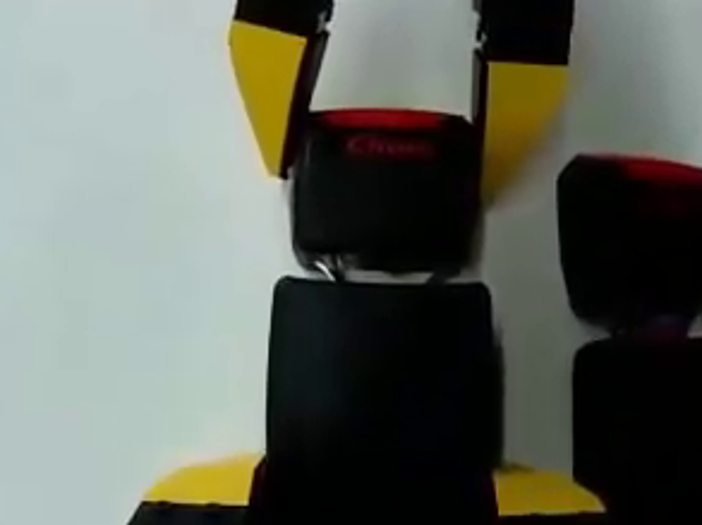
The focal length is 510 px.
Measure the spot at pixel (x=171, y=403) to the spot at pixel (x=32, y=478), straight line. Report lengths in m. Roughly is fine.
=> 0.06 metres
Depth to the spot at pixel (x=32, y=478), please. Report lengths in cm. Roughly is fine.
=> 13 centimetres
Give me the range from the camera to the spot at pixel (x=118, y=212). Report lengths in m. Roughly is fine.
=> 0.16 metres
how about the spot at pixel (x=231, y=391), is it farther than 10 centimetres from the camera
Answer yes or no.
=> Yes
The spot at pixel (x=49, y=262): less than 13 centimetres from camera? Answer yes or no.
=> No
